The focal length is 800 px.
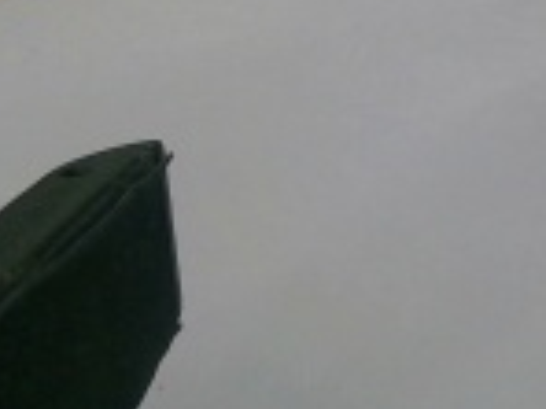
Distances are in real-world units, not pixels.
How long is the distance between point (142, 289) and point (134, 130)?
202mm

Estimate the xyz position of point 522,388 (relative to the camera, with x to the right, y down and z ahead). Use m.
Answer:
(0.056, 0.042, 0.177)

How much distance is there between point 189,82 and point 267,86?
3.0 cm

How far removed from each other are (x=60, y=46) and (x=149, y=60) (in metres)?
0.04

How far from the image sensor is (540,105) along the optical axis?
25.7cm

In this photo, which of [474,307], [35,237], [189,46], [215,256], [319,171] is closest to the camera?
[35,237]

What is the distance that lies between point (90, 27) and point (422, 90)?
152mm

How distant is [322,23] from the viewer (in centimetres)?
32.5

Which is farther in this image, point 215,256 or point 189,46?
point 189,46

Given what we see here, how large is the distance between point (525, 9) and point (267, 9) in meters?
0.11

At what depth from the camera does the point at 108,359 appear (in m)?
0.08

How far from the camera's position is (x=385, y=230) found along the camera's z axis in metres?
0.23

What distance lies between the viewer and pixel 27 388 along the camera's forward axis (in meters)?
0.07

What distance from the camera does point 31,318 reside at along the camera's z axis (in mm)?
72

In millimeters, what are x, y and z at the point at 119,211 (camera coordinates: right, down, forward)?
(-15, 0, 85)

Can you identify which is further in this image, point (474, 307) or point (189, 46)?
point (189, 46)

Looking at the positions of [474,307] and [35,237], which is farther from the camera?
[474,307]

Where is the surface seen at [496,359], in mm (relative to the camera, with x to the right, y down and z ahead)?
(52, 36, 185)

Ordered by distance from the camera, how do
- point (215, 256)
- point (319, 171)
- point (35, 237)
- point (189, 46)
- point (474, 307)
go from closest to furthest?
point (35, 237) < point (474, 307) < point (215, 256) < point (319, 171) < point (189, 46)

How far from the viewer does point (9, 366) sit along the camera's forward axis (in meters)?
0.07

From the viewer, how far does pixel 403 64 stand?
0.952ft

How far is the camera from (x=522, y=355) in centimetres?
18.4
